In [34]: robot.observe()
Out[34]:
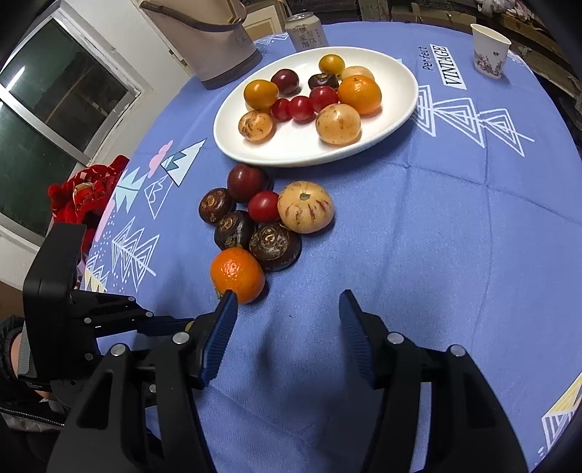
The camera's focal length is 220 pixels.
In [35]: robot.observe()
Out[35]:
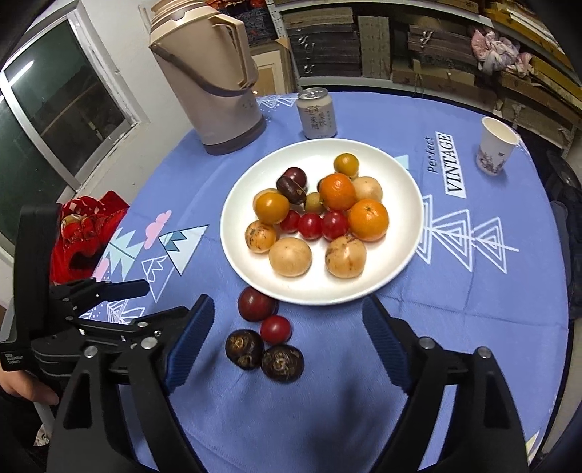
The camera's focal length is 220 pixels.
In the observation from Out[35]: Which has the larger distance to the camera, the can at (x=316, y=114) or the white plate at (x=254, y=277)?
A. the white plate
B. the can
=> B
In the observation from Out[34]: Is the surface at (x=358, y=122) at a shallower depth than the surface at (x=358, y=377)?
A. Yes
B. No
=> B
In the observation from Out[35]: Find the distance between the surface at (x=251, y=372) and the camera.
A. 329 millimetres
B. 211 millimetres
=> B
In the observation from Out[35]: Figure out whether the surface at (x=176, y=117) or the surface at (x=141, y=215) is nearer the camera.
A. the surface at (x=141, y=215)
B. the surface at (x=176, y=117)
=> A
